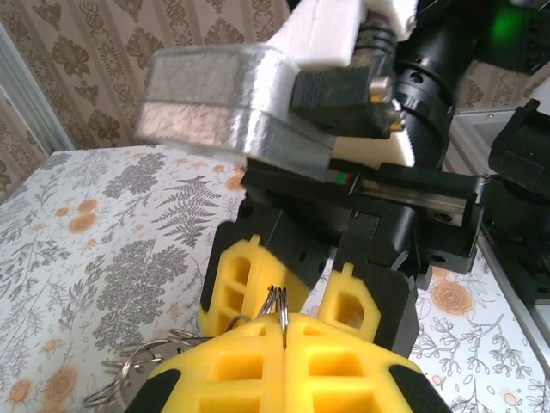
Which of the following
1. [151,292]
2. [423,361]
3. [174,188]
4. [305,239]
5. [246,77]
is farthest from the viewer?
[174,188]

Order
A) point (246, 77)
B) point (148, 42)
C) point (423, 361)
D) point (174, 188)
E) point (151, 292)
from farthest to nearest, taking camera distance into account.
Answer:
point (148, 42)
point (174, 188)
point (151, 292)
point (423, 361)
point (246, 77)

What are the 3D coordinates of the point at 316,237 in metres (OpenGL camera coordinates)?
(0.018, -0.014, -0.156)

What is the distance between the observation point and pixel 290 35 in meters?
0.070

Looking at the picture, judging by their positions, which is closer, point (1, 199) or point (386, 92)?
point (386, 92)

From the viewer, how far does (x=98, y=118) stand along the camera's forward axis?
67.9 centimetres

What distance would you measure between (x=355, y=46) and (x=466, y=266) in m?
0.090

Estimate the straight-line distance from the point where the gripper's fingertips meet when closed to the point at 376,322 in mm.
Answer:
29

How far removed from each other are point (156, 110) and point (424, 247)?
0.101 metres

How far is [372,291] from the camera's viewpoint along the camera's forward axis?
10.3 cm

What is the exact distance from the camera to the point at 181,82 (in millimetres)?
75

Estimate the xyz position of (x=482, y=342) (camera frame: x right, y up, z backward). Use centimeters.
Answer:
(19.0, -12.5, -30.7)

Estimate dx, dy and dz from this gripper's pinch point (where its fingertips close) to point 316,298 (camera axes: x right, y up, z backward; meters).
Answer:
(0.040, -0.063, -0.266)

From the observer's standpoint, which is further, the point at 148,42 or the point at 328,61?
the point at 148,42

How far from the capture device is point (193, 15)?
543 mm

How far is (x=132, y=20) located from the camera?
0.552 metres

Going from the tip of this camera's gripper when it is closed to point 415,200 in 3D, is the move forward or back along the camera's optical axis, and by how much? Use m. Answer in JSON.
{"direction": "forward", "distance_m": 0.020}

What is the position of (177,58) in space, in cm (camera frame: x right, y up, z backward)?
(-2.3, 3.5, -7.7)

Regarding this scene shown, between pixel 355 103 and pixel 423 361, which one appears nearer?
pixel 355 103

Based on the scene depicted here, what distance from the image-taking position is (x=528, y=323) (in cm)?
31.6

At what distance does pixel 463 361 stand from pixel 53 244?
0.517 meters

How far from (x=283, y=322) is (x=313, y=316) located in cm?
27.6

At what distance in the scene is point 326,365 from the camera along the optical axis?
0.072 meters

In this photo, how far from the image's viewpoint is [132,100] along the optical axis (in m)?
0.648

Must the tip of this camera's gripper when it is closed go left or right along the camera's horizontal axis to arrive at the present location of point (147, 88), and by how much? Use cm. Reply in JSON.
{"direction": "left", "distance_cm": 3.4}

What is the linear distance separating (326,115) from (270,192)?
0.211 feet

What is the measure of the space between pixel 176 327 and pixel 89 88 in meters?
0.522
